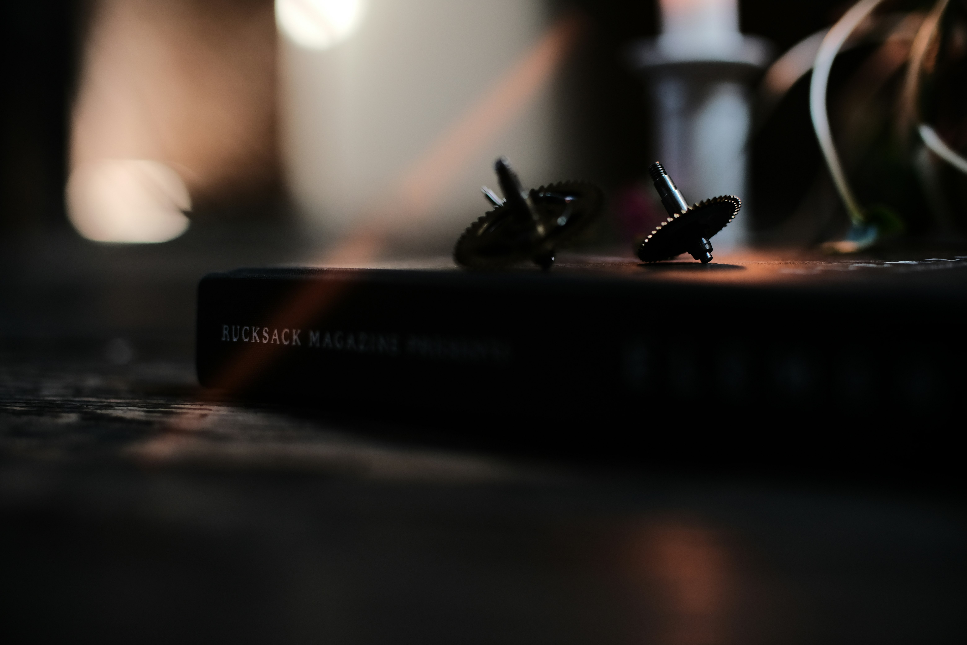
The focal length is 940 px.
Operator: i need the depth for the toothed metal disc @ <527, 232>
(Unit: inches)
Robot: 6.3 in
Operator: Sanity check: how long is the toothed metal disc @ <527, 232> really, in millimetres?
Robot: 28 mm
